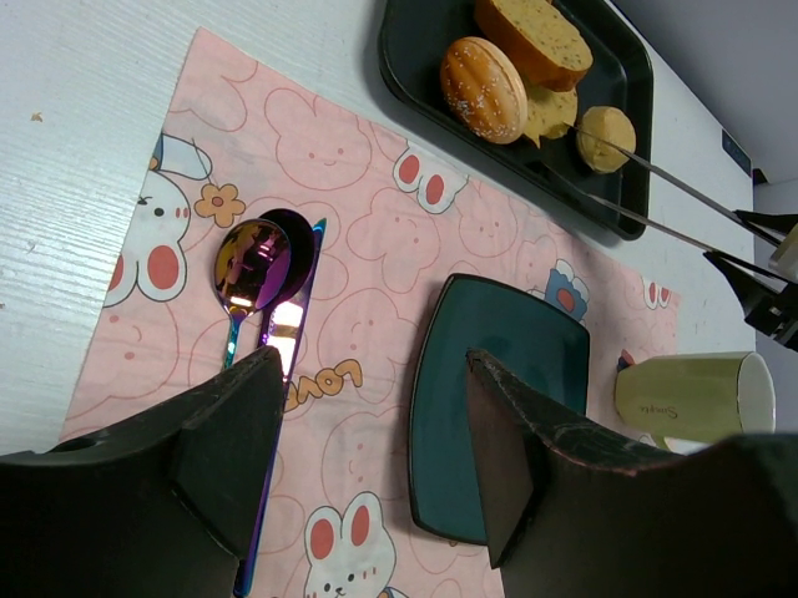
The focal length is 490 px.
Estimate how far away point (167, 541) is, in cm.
7.4
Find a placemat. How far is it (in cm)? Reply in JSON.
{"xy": [251, 143], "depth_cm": 28.6}
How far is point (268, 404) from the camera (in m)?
0.13
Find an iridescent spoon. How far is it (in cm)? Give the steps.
Position in the image: (253, 258)
Opposite edges: (225, 350), (265, 220)
Size in the image = sqrt((265 - 225)**2 + (350 - 220)**2) = 136 px
Actual size ~ 7.5 cm
Distance from the camera = focal length * actual size / size in the image = 490 * 7.5 / 136 = 27.0 cm
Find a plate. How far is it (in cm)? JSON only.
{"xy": [486, 314], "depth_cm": 35.7}
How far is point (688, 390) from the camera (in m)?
0.41
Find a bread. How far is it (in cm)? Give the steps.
Position in the image: (480, 81)
Opposite edges: (449, 47), (520, 133)
Size in the image = sqrt((520 - 449)**2 + (133 - 47)**2) = 112 px
Actual size ~ 8.1 cm
Distance from the camera = focal length * actual size / size in the image = 490 * 8.1 / 112 = 35.4 cm
